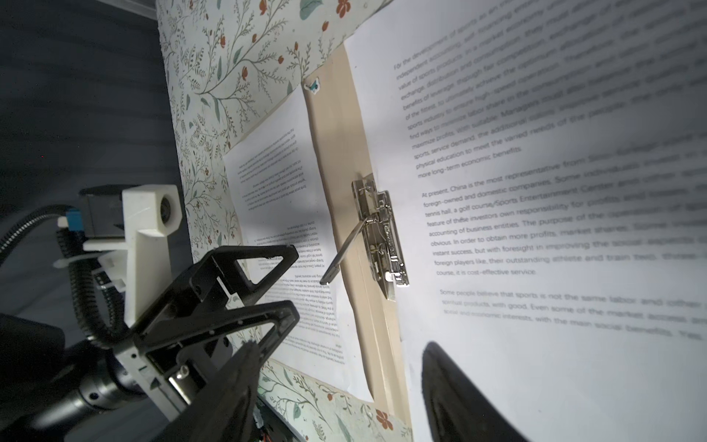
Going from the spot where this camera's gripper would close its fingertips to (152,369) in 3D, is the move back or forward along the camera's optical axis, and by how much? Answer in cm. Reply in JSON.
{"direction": "forward", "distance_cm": 3.8}

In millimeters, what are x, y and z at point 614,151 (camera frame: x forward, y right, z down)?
(115, 127, -28)

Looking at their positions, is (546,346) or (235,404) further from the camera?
(546,346)

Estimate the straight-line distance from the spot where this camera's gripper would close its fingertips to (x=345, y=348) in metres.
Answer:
0.180

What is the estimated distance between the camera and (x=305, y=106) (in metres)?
0.251

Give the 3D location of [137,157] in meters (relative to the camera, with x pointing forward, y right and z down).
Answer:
(0.548, -0.451, -0.120)

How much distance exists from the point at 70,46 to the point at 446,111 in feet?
2.314

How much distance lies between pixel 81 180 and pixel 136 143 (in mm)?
120

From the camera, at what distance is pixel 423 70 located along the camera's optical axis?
0.165 metres

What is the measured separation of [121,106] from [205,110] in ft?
0.878

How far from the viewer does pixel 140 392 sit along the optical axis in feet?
0.588

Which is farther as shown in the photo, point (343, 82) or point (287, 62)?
point (287, 62)

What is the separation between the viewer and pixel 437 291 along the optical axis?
0.585ft

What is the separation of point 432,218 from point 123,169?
2.125 feet

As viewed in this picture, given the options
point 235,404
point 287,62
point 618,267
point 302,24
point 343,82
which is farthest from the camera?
point 287,62

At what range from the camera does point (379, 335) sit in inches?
8.75

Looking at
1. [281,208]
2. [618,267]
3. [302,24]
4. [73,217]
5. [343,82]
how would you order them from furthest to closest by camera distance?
[281,208] > [302,24] > [343,82] > [73,217] > [618,267]

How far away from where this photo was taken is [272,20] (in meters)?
0.269

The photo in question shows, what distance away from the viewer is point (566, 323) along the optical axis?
13.5cm

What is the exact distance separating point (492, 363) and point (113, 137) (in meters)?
0.721

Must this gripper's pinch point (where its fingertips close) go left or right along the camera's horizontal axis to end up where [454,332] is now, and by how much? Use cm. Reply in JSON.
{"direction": "right", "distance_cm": 8.1}

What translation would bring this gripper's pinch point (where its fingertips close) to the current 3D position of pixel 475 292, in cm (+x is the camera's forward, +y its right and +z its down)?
(6.7, 8.8, -0.4)

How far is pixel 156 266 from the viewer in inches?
7.28

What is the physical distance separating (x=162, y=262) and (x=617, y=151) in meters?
0.284

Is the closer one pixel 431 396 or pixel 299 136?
pixel 431 396

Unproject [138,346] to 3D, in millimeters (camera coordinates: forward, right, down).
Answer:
(128, -105, 63)

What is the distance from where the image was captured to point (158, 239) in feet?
0.613
